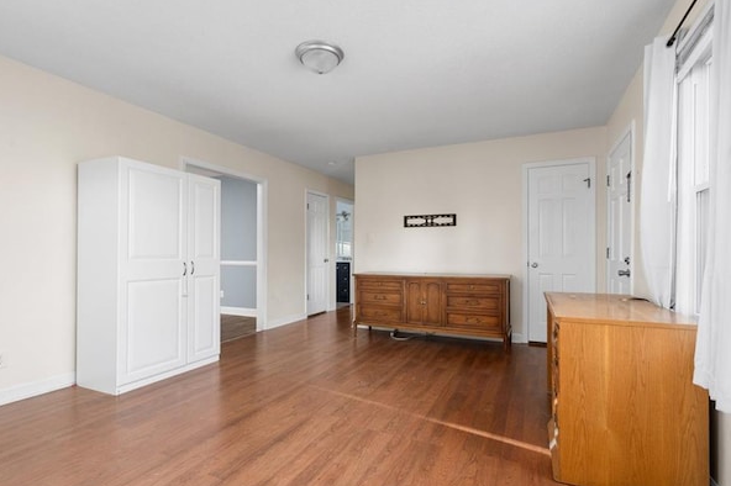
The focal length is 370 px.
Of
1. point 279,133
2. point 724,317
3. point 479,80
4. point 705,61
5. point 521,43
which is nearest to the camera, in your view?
point 724,317

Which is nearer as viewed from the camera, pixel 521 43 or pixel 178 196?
pixel 521 43

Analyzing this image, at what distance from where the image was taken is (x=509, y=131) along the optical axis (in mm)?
4232

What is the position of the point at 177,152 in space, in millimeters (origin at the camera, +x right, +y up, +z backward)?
(-2002, 960, -3919)

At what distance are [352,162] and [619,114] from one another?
3.41m

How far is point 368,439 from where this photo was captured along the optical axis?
209 centimetres

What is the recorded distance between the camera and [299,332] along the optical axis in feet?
16.1

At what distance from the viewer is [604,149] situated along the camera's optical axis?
404cm

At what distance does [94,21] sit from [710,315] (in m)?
3.33

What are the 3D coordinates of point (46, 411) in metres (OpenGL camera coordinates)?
(-2.17, -1.14, -2.48)

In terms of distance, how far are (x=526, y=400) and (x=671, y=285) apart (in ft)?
4.07

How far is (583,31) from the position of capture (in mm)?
2283

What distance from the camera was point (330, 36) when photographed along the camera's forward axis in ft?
7.62

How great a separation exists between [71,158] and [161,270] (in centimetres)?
114

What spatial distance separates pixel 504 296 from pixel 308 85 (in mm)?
2917

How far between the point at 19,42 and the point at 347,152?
3.35 m

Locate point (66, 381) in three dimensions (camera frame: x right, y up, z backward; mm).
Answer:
(-2399, -1115, -2927)

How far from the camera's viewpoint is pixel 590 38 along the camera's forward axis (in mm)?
2362

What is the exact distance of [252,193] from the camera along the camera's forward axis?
6.36m

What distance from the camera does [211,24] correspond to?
222 cm

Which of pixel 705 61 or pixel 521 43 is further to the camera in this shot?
pixel 521 43

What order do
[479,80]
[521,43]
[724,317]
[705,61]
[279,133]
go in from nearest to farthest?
[724,317] < [705,61] < [521,43] < [479,80] < [279,133]

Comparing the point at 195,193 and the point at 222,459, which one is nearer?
the point at 222,459
